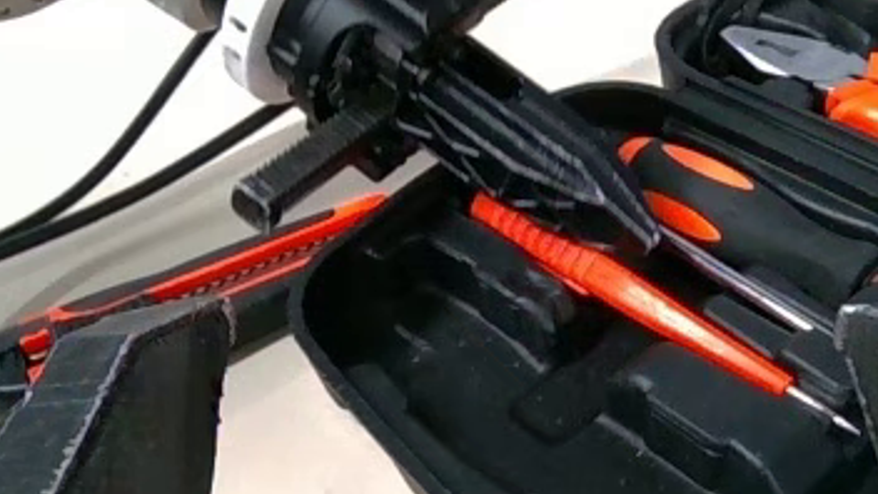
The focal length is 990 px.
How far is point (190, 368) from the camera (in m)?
0.09
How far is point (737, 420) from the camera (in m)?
0.22
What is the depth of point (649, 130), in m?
0.29
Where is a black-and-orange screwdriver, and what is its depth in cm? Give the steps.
Pixel: (579, 268)
Endpoints: (472, 205), (799, 387)
Size in pixels = sqrt((799 - 472)^2 + (387 - 205)^2) = 374 px
True size ≈ 9.8 cm
Depth = focal length * true size / size in pixels = 990 * 9.8 / 374 = 25.9 cm
